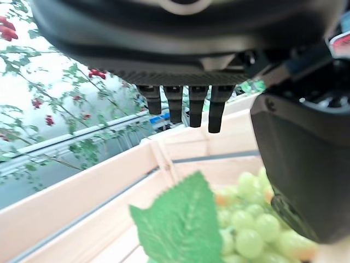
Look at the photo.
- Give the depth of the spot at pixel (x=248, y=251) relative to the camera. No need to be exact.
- Maybe 13 centimeters.
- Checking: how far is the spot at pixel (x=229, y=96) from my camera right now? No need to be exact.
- 11 centimeters or so.
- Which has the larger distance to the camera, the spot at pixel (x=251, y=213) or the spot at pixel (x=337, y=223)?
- The spot at pixel (x=251, y=213), I'd say.
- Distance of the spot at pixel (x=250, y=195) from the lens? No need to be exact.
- Maybe 16 centimeters.
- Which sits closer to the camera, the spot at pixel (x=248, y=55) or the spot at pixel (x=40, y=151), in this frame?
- The spot at pixel (x=248, y=55), by the look of it.
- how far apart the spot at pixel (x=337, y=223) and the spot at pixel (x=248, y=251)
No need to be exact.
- About 8 centimeters.
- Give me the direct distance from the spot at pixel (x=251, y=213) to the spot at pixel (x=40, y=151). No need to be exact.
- Close to 72 centimeters.
